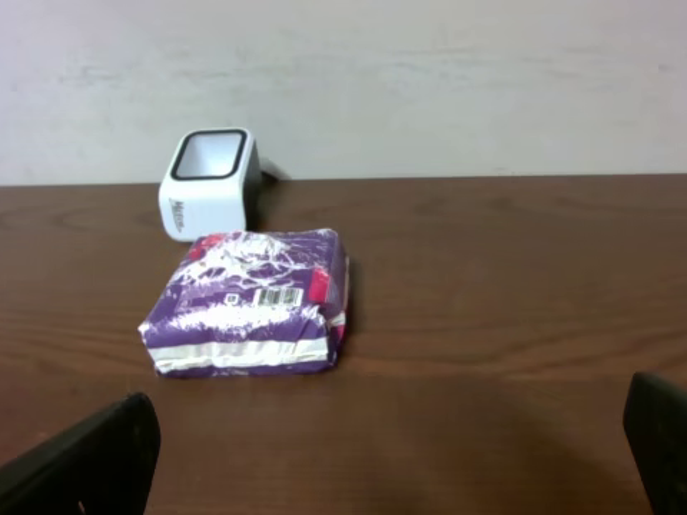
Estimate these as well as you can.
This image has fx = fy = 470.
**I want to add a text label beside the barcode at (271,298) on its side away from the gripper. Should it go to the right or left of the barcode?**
left

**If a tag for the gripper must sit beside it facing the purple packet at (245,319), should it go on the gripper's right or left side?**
left

